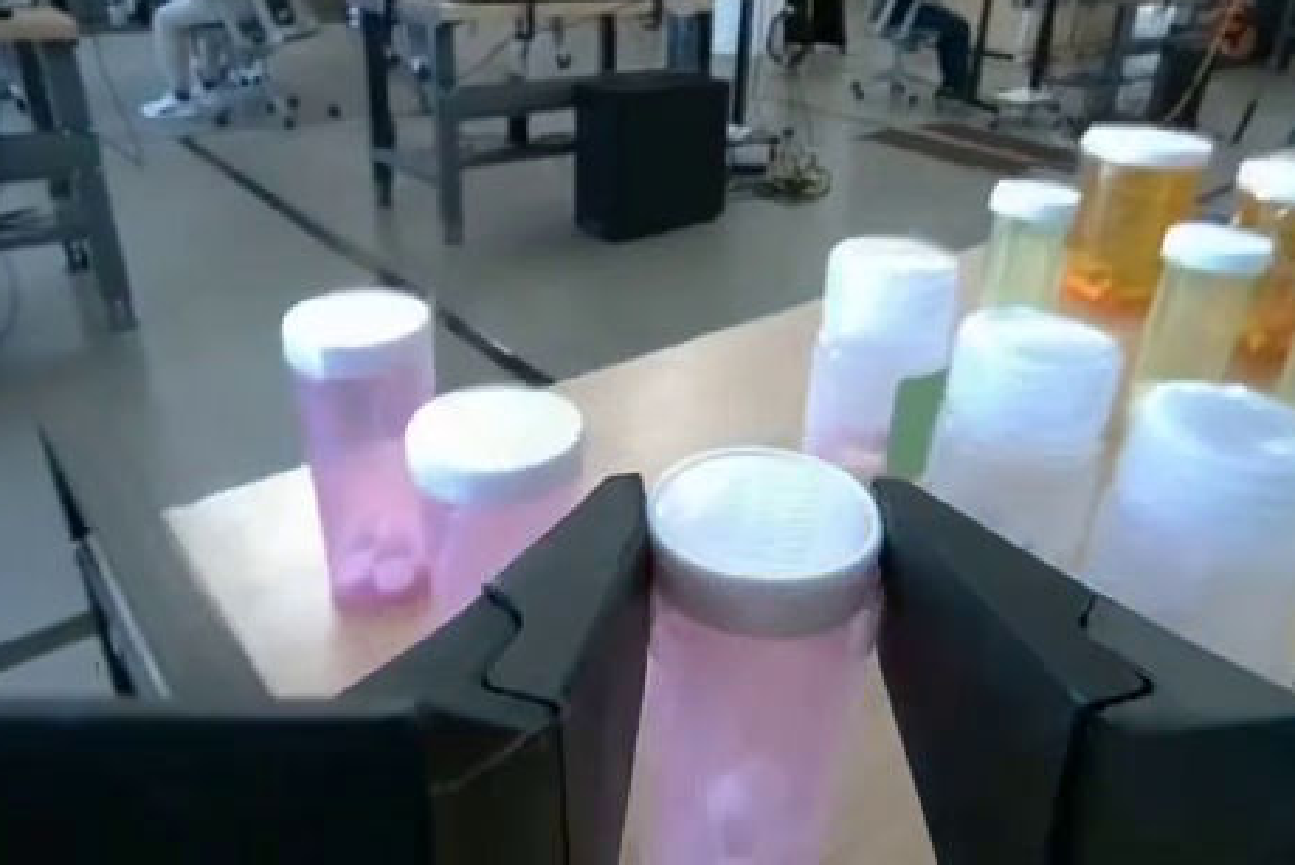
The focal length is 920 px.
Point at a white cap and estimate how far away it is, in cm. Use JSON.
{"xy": [761, 517], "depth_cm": 10.3}
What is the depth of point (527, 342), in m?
2.481
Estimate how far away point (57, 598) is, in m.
1.537
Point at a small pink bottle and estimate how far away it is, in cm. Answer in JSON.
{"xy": [356, 331], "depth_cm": 16.9}
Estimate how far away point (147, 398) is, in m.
2.129
